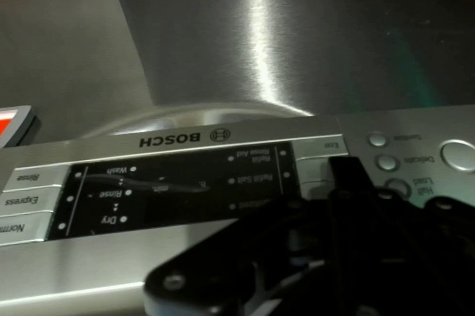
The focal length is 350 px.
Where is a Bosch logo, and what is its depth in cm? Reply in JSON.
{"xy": [221, 134], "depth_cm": 20.3}
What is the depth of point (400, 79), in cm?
27.3
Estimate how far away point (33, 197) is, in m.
0.177
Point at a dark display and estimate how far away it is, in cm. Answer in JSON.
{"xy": [186, 187], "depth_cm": 17.9}
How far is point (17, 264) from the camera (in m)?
0.155
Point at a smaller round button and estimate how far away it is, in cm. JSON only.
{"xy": [378, 140], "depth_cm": 19.7}
